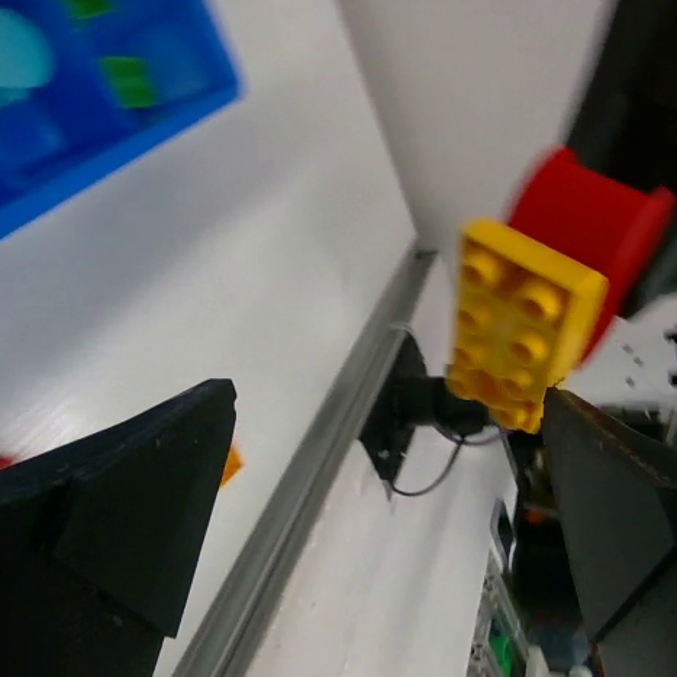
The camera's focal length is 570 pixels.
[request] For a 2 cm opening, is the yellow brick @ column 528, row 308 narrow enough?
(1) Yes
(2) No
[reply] 2
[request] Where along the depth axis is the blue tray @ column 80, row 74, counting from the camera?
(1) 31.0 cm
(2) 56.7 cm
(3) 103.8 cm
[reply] 1
